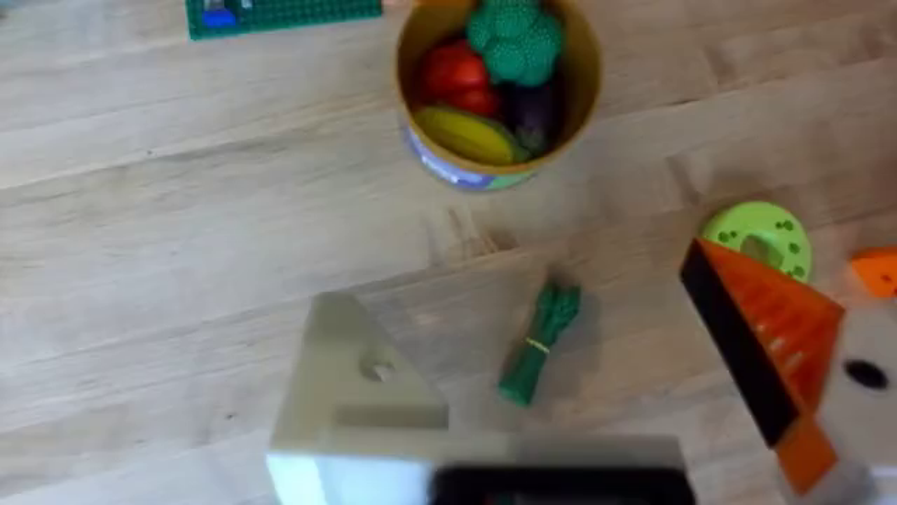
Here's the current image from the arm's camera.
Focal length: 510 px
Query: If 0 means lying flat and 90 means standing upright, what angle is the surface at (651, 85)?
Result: 0°
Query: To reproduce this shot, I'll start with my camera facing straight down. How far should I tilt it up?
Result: 12°
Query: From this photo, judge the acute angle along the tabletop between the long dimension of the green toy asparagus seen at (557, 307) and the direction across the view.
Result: 61°
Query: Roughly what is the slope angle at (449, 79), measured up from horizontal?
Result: 28°
